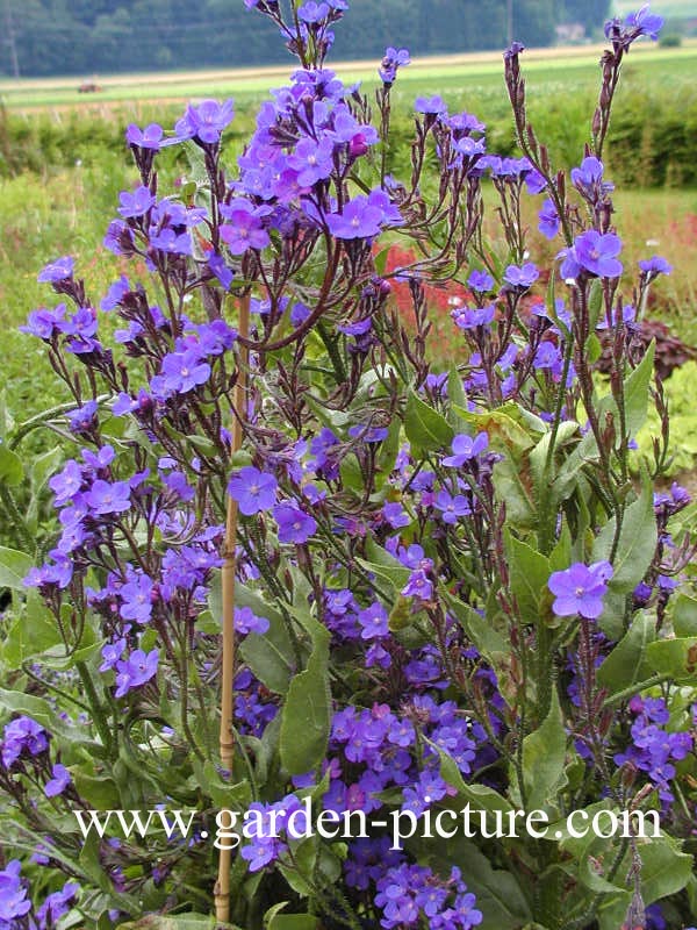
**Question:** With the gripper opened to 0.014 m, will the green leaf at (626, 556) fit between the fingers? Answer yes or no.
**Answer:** No.

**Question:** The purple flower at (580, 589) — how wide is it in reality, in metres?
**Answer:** Around 0.02 m, I'd say.

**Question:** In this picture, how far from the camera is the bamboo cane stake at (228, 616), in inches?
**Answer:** 25 in, roughly.

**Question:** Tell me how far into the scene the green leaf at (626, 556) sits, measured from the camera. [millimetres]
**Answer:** That's 654 mm.

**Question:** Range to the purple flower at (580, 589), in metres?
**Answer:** It's 0.60 m away.

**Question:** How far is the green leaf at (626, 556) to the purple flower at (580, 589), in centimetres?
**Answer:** Around 6 cm.

